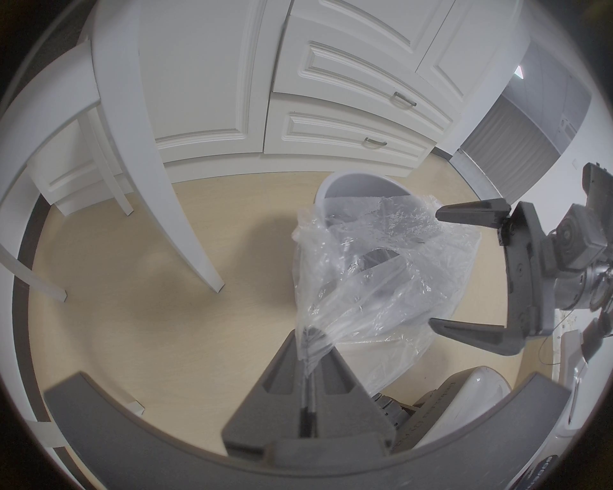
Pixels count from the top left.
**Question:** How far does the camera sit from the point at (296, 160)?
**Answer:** 20.5 inches

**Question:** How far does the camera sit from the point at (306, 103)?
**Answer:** 13.6 inches

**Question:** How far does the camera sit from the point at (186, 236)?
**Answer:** 6.1 inches

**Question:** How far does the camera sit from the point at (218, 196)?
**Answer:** 17.1 inches

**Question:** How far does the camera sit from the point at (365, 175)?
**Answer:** 9.5 inches

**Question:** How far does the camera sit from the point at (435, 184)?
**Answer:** 37.3 inches

